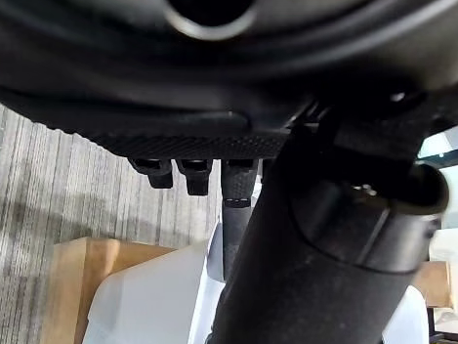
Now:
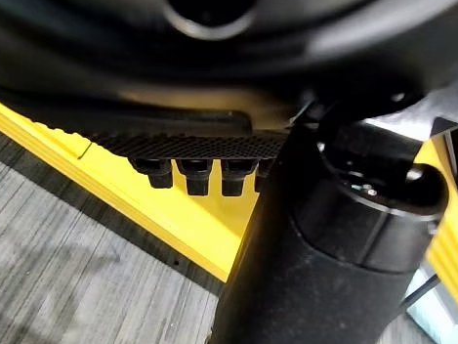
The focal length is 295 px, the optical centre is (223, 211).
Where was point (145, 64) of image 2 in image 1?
on the gripper
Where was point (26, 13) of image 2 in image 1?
on the gripper
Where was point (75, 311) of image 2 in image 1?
[65, 174]
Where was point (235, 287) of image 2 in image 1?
on the gripper
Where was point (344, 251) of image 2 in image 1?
on the gripper
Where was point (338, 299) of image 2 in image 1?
on the gripper
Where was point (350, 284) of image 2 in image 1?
on the gripper
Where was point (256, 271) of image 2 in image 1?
on the gripper
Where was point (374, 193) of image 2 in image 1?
on the gripper
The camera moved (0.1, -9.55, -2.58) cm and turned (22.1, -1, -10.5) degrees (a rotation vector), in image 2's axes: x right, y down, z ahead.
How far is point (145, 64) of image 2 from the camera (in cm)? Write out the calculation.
In image 1: it moves with the camera, so can't triangulate
Estimated depth ≈ 5.3 cm
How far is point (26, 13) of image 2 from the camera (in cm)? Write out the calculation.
In image 1: it moves with the camera, so can't triangulate
Estimated depth ≈ 4.6 cm
